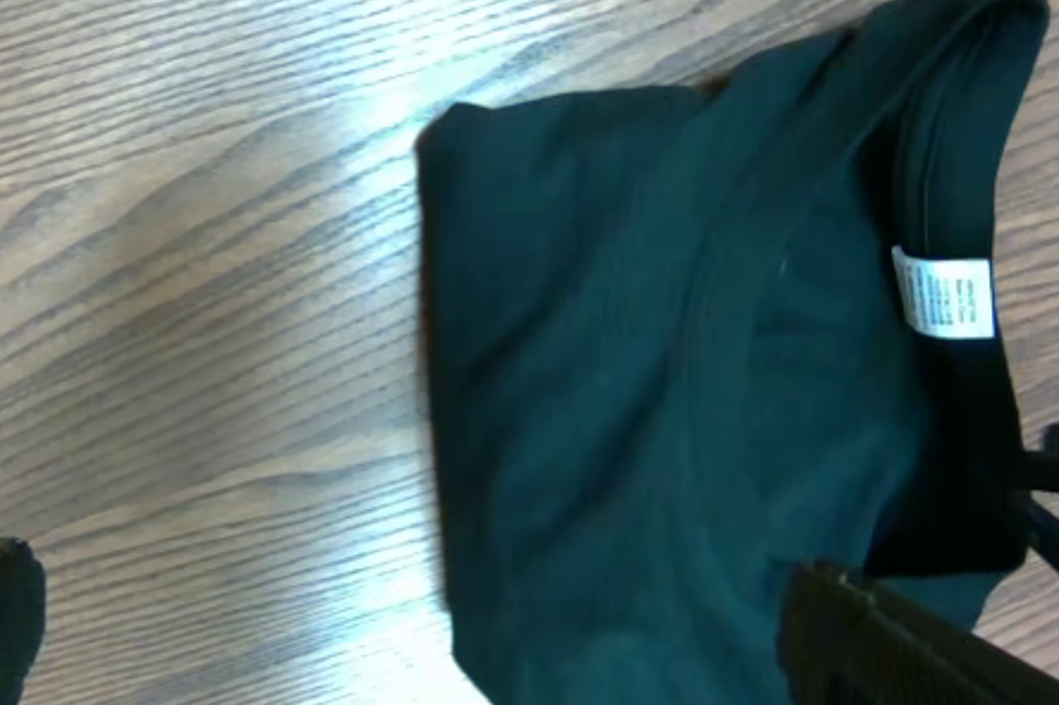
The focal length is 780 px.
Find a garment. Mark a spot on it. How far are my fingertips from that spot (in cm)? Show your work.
Where the fingertips would meet: pixel (408, 584), depth: about 9.5 cm
Garment: pixel (708, 426), depth: about 28.0 cm
Ahead = object depth - fingertip depth = 28.0 - 9.5 = 18.5 cm
Right of the fingertips: about 10.7 cm
Down from the fingertips: about 0.8 cm
Distance = sqrt(ahead^2 + right^2 + down^2) = sqrt(18.5^2 + 10.7^2 + 0.8^2) = 21.4 cm
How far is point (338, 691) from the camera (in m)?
0.32
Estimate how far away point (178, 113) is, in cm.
27.1
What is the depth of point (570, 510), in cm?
27.7
